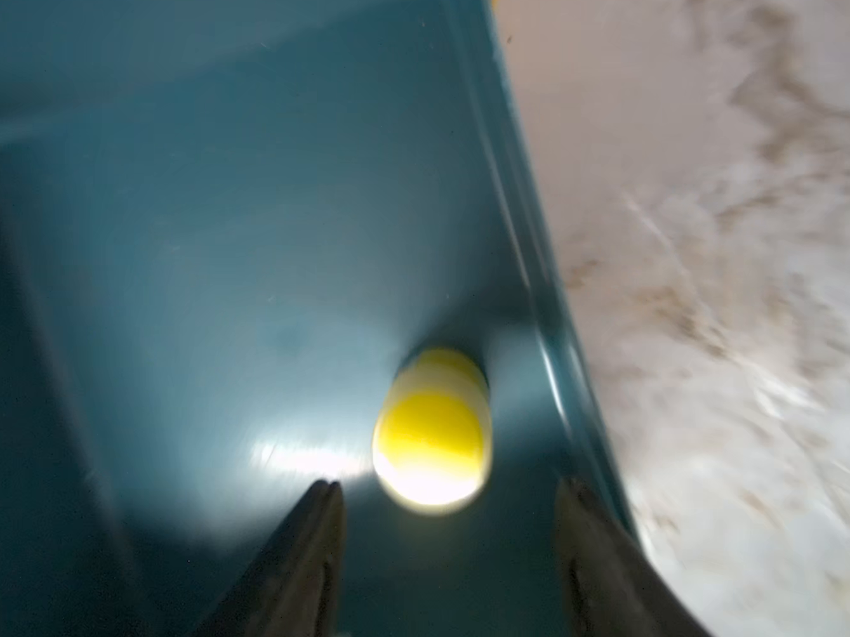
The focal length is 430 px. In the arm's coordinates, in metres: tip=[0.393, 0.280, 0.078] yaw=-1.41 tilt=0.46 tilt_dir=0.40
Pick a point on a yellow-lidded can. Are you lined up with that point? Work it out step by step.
Yellow-lidded can: pixel (435, 422)
Spot straight below the gripper: (461, 456)
Error right in the image ≈ -0.007 m
Error up in the image ≈ 0.007 m
Image right, in the arm's axes = (cos(yaw), sin(yaw)) = (cos(-1.41), sin(-1.41)) = (0.160, -0.987)
Image up, in the arm's axes = (-sin(yaw), cos(yaw)) = (0.987, 0.160)
Move = error right · image right + error up · image up = -0.007 · (0.160, -0.987) + 0.007 · (0.987, 0.160) = (0.006, 0.008) m
New position = tip + move = (0.393, 0.280) + (0.006, 0.008) = (0.399, 0.288) m
Distance to move = √(0.006² + 0.008²) = 0.010 m
Lined up (within 0.02 m)? 0.010 < 0.02, so yes
